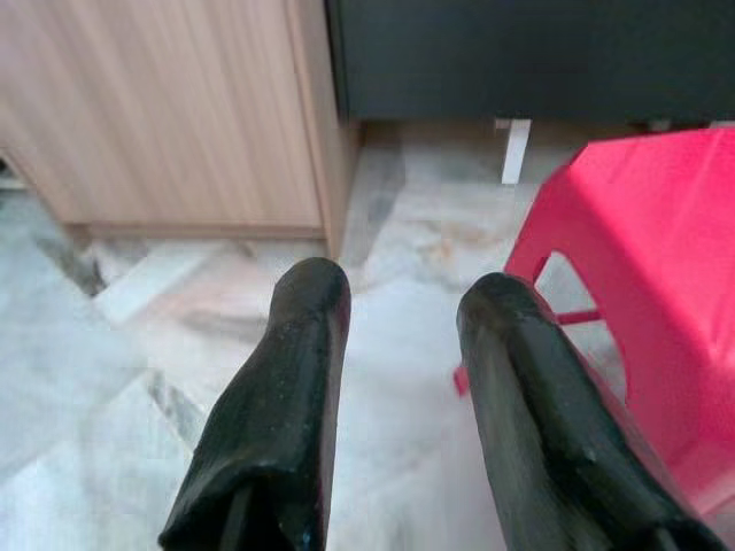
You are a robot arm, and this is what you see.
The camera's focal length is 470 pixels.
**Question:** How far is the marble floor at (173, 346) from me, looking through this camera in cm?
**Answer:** Roughly 84.9cm.

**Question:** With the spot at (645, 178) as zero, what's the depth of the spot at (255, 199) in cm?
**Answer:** Roughly 48.3cm.

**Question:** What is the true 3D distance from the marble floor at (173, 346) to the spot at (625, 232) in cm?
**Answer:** Roughly 75.9cm.

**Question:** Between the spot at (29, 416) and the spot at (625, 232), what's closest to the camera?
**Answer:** The spot at (625, 232).

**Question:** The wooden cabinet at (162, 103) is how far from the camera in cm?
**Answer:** Roughly 73.7cm.

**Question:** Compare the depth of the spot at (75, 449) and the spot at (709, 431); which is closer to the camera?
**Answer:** The spot at (709, 431).

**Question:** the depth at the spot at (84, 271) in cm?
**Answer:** Roughly 99.5cm.

